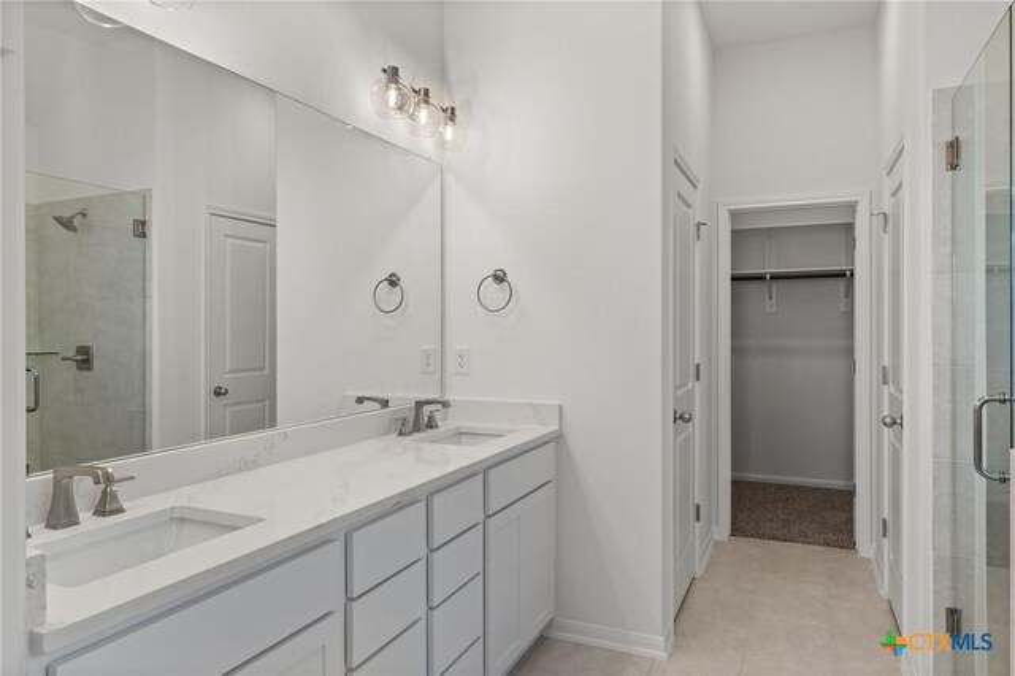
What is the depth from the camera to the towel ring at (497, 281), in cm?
292.6
